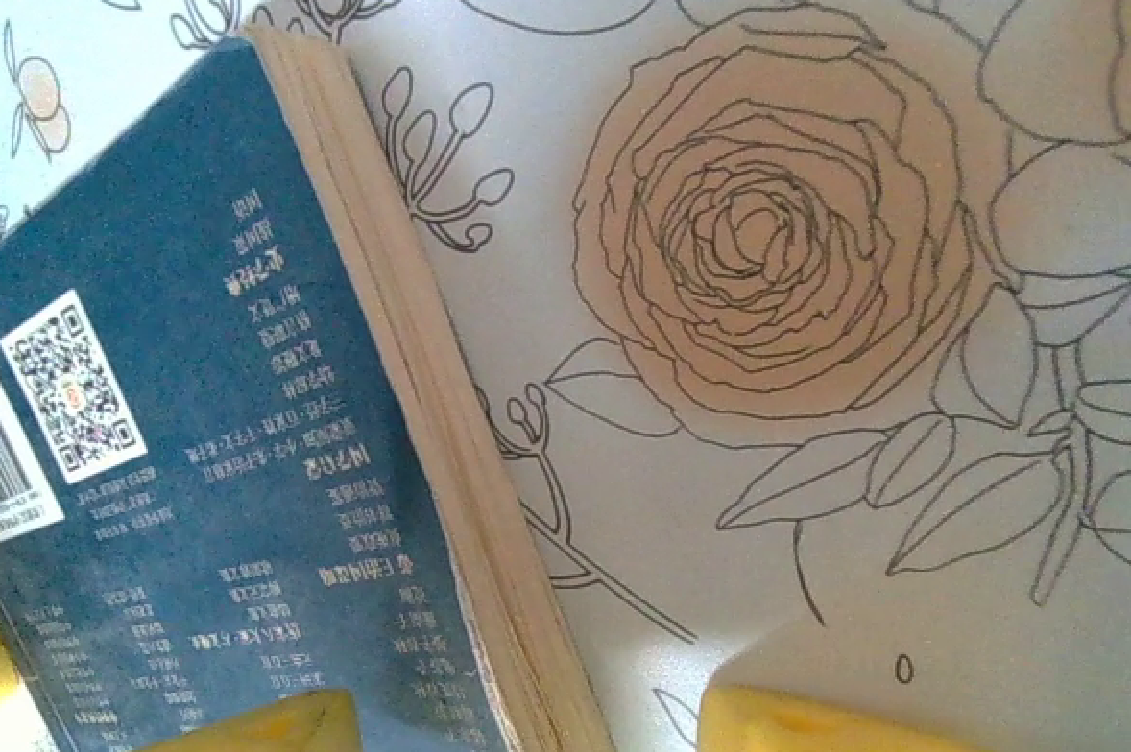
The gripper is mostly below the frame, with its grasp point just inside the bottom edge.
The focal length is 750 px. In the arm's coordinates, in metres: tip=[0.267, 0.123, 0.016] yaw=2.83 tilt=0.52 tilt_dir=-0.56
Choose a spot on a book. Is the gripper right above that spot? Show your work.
Book: pixel (198, 430)
Spot straight below the gripper: (531, 720)
Offset right in the picture ≈ -0.046 m
Offset up in the picture ≈ 0.033 m
Picture right, in the arm's axes = (cos(yaw), sin(yaw)) = (cos(2.83), sin(2.83)) = (-0.952, 0.307)
Picture up, in the arm's axes = (-sin(yaw), cos(yaw)) = (-0.307, -0.952)
Move = offset right × picture right + offset up × picture up = -0.046 × (-0.952, 0.307) + 0.033 × (-0.307, -0.952) = (0.034, -0.046) m
New position = tip + move = (0.267, 0.123) + (0.034, -0.046) = (0.301, 0.077) m
Length of the move = √(0.034² + (-0.046)²) = 0.057 m
Lined up (within 0.02 m)? 0.057 ≥ 0.02, so no
